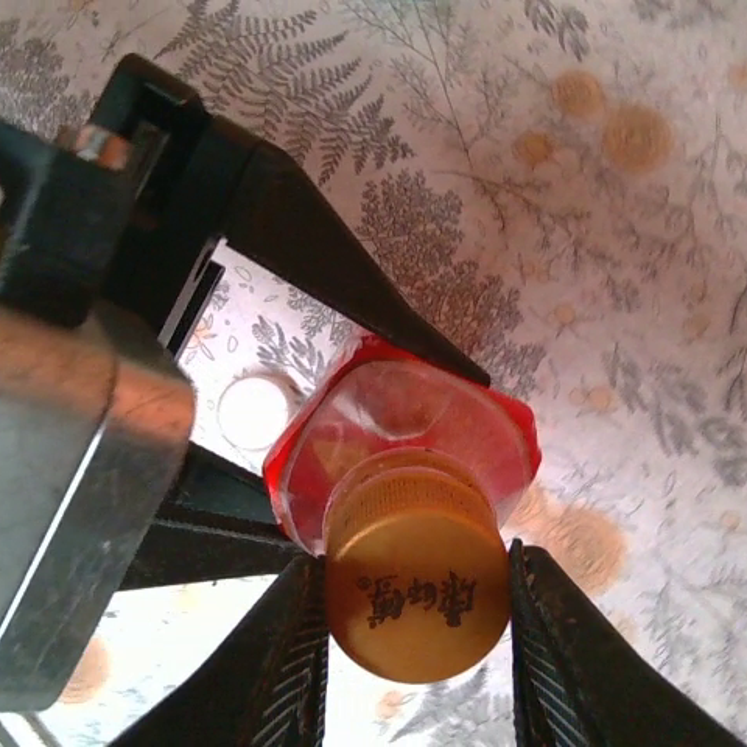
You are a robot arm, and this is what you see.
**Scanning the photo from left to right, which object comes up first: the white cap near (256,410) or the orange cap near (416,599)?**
the white cap

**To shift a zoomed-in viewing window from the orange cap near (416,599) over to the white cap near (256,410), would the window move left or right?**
left

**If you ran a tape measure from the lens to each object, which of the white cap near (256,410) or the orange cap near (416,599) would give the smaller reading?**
the orange cap

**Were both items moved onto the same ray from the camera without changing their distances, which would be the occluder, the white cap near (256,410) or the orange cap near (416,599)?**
the orange cap

